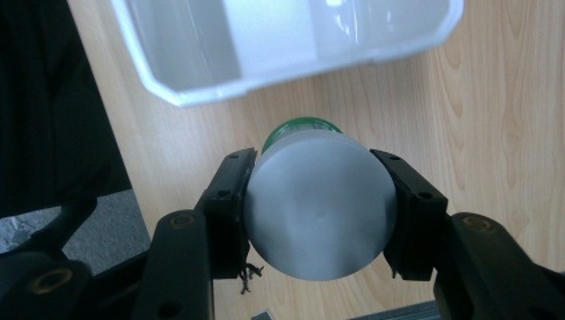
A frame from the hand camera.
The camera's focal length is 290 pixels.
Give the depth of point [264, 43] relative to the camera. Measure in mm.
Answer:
272 mm
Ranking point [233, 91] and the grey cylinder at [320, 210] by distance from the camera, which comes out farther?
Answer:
Point [233, 91]
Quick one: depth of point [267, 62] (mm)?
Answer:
276 mm
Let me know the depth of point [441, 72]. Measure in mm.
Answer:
293 mm
